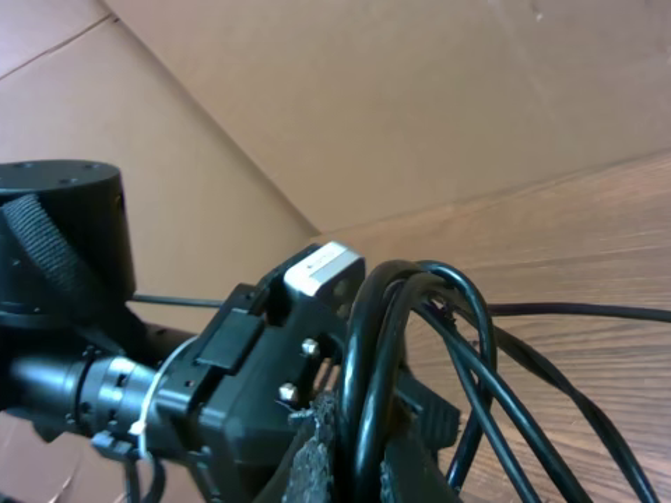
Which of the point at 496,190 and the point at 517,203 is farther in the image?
the point at 496,190

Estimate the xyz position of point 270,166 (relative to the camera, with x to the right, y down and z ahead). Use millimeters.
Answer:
(-144, -192, 1043)

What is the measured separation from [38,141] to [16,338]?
82.5 cm

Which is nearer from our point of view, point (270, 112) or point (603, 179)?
point (603, 179)

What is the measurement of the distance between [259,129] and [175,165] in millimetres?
212

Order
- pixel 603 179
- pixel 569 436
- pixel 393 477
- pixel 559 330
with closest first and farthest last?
pixel 393 477
pixel 569 436
pixel 559 330
pixel 603 179

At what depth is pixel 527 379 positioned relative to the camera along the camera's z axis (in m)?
0.448

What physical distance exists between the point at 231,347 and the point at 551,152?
586 millimetres

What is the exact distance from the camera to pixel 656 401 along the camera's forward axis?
34.8 centimetres

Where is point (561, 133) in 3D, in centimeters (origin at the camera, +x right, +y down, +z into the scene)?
(30.5, -15.9, 58.6)

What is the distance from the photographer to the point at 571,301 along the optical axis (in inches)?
18.67

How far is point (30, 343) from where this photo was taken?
214mm

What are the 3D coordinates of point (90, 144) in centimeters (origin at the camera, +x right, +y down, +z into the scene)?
(-48.2, -21.2, 93.3)

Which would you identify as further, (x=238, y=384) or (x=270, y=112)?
(x=270, y=112)

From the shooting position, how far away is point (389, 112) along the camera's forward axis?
72.3 cm

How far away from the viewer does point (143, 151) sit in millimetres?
987

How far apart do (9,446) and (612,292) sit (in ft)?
3.154

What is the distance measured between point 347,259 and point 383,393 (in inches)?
6.13

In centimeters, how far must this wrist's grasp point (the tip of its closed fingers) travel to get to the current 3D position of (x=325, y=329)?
9.1

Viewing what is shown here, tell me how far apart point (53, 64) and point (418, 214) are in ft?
2.485

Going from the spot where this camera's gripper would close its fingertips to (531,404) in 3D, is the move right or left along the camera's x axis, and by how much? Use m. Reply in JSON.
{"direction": "right", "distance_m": 0.184}

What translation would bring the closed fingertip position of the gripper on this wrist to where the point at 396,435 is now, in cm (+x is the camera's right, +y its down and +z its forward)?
(0.2, -0.5, -2.2)

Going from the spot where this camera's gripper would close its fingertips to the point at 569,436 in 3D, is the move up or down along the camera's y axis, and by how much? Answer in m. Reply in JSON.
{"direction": "down", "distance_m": 0.128}

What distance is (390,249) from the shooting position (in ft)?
2.759

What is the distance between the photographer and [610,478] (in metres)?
0.337

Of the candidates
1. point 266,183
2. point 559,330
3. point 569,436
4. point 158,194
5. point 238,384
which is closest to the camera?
point 238,384

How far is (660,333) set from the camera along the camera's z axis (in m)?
0.381
